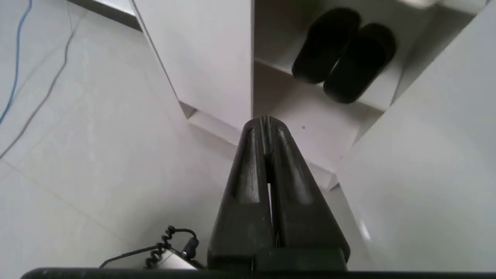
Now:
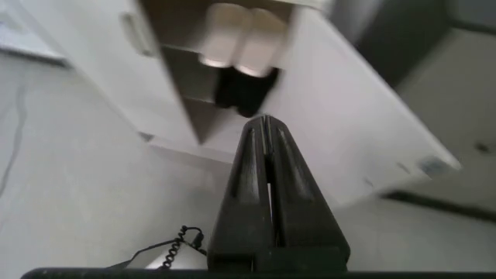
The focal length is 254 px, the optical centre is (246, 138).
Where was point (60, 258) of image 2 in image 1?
[53, 227]
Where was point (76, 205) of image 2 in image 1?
[88, 171]
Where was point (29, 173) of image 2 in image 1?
[52, 122]
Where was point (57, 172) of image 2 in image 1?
[80, 128]
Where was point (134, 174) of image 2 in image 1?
[161, 152]
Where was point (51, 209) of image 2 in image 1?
[61, 168]
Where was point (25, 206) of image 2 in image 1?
[36, 157]
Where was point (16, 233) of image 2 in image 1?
[18, 185]
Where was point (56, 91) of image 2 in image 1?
[104, 43]
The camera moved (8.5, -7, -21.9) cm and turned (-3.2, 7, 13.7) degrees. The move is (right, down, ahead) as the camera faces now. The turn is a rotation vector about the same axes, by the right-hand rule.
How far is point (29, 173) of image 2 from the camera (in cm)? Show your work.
Match in image 1: (52, 122)
Lens distortion: small
Without the rotation = (52, 122) rotated by (3.2, -7, -13.7) degrees = (-2, 161)
Shift in x = -2 - 29 = -31 px
Pixels from centre = -2 - 246 = -248 px
Depth = (focal length * move right - pixels from centre * move ahead) / shift = (254 * 8.5 - (-248) * (-21.9)) / (-31) = (2159 - 5431.2) / (-31) = -3272.2 / (-31) = 105.6 cm
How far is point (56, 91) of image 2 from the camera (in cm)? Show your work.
Match in image 1: (104, 43)
Lens distortion: small
Without the rotation = (104, 43) rotated by (3.2, -7, -13.7) degrees = (34, 62)
Shift in y = 62 - 91 = -29 px
Pixels from centre = 62 - 138 = -76 px
Depth = (focal length * move down - pixels from centre * move ahead) / shift = (254 * (-7) - (-76) * (-21.9)) / (-29) = (-1778 - 1664.4) / (-29) = -3442.4 / (-29) = 118.7 cm
